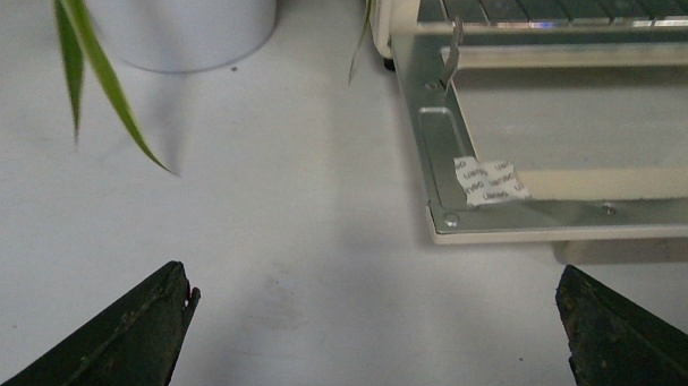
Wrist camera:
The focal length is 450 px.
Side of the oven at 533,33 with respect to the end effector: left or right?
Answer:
To grasp the oven at 533,33, the jaws have to slide right.
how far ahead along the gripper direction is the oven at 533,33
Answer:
The approach-axis offset between the TCP and the oven at 533,33 is 215 mm.
